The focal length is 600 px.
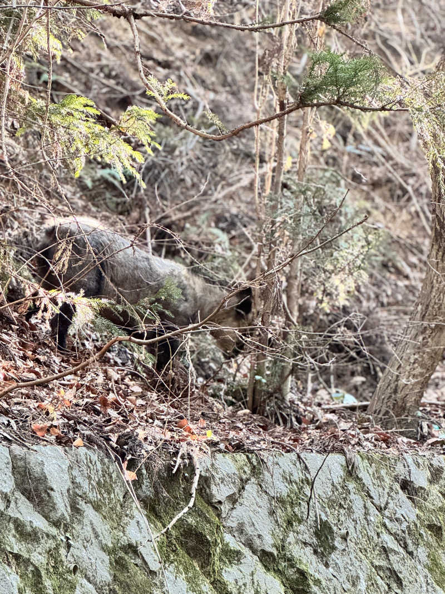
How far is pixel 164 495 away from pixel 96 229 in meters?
2.38

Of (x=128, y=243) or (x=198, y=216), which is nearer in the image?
(x=128, y=243)

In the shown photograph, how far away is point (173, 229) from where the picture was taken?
9.97 meters

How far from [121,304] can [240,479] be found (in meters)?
2.40

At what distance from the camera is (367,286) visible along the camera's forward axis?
10.9m

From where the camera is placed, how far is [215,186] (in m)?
11.2

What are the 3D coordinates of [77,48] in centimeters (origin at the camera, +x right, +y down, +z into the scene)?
(-277, -472, 1134)

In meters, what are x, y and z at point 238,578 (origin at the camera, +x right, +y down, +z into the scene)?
(0.11, 1.92, 4.06)

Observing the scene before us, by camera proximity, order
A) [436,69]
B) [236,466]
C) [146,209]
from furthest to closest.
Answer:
[146,209], [436,69], [236,466]

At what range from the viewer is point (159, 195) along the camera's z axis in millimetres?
10391

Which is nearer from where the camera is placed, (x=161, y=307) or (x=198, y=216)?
(x=161, y=307)

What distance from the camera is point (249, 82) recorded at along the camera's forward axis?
45.5ft

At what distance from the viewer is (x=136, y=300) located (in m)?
6.48

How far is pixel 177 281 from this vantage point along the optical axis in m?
6.80

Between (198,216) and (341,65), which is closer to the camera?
(341,65)

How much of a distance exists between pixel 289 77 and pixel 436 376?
5813 millimetres

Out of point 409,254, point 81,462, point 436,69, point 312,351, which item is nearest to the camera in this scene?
point 81,462

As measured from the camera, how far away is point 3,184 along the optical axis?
7363mm

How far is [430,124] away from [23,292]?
4.20 m

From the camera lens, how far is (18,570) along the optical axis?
307 cm

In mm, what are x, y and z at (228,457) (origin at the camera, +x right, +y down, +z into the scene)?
(48, 1203, 4473)

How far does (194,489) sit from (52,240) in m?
3.04

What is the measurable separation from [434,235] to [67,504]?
451cm
